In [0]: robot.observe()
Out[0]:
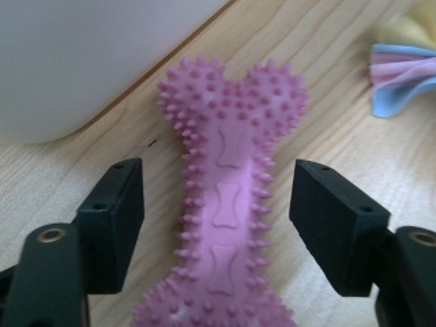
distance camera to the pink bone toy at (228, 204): 8.9cm
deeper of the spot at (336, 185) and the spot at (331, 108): the spot at (331, 108)
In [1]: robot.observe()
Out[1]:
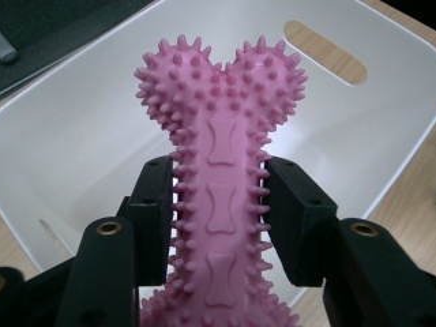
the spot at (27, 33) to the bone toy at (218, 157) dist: 148.4cm
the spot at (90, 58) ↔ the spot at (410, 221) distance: 33.1cm
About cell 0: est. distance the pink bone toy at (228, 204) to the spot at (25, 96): 7.1cm
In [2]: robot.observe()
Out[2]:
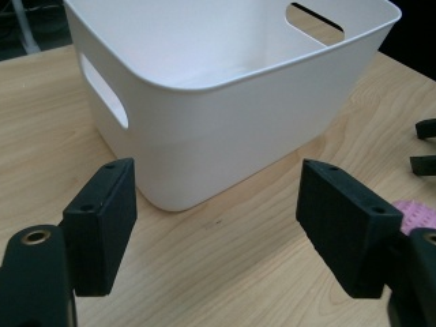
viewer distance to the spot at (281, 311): 23.8cm
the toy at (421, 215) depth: 25.5cm
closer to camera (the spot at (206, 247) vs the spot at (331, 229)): the spot at (331, 229)
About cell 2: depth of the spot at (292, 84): 21.1cm
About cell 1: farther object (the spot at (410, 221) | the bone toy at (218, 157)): the spot at (410, 221)
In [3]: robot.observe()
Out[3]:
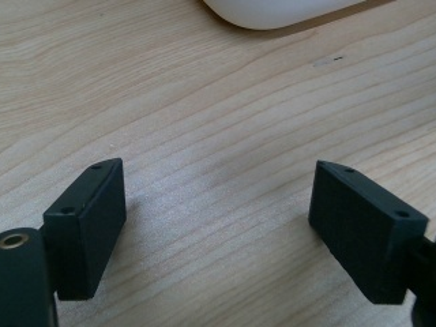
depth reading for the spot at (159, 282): 9.6cm
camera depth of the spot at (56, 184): 10.8cm
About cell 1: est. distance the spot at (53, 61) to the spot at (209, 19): 115.5cm
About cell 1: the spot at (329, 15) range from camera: 23.7cm
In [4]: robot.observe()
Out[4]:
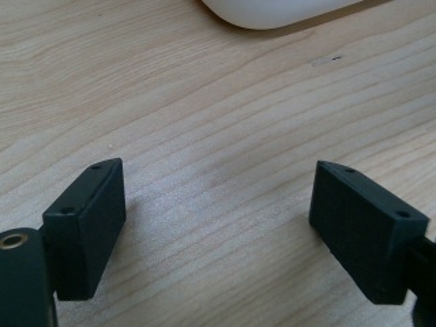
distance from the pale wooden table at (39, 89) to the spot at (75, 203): 9.2cm
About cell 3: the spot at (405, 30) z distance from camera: 16.9cm
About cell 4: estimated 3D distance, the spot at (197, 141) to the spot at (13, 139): 7.7cm
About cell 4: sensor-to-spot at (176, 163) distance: 11.8cm
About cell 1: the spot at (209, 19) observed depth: 25.2cm
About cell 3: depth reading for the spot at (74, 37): 14.7cm
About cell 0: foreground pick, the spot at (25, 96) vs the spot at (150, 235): the spot at (25, 96)
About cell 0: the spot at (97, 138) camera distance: 13.3cm
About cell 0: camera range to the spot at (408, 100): 13.7cm
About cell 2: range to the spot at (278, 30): 37.6cm
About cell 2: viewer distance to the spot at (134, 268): 23.7cm
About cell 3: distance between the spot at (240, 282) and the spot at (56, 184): 7.7cm
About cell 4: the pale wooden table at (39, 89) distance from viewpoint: 12.9cm
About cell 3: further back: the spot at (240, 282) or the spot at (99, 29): the spot at (99, 29)
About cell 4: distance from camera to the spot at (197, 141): 12.3cm
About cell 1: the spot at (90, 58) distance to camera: 18.8cm
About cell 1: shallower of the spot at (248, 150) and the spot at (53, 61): the spot at (248, 150)
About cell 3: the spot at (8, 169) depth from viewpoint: 10.9cm
